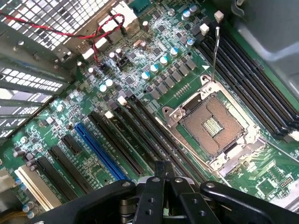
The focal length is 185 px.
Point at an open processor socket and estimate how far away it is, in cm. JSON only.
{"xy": [216, 128], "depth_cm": 20.7}
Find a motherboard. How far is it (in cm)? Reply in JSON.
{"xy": [154, 84], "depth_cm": 21.1}
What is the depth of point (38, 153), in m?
0.218
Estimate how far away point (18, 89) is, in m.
0.154
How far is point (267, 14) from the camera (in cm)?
16.3
